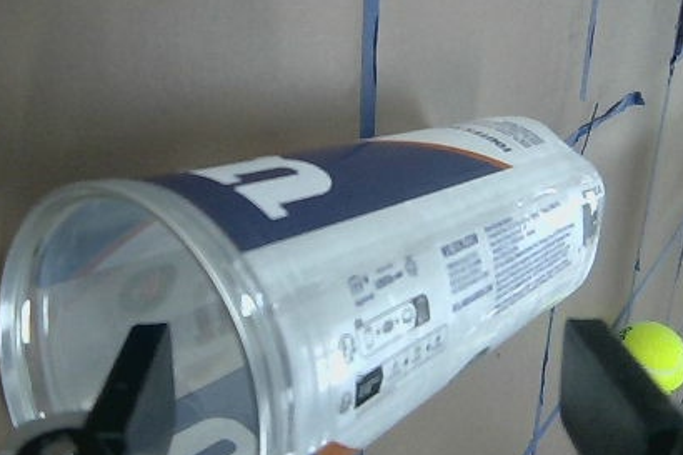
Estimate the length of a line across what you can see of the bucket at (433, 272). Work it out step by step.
True span ≈ 7.0 cm
Opposite edges: (206, 169), (399, 420)
Span in the image = √((399 - 206)² + (420 - 169)²) = 317 px
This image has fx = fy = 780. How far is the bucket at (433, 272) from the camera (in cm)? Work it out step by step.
Distance from the camera = focal length × true span / span in the image = 780 × 7.0 / 317 = 17.2 cm
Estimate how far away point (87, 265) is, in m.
0.187
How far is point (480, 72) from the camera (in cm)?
34.9
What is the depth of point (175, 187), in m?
0.150
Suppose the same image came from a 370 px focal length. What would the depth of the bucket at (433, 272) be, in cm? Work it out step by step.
Distance from the camera = focal length × true span / span in the image = 370 × 7.0 / 317 = 8.2 cm
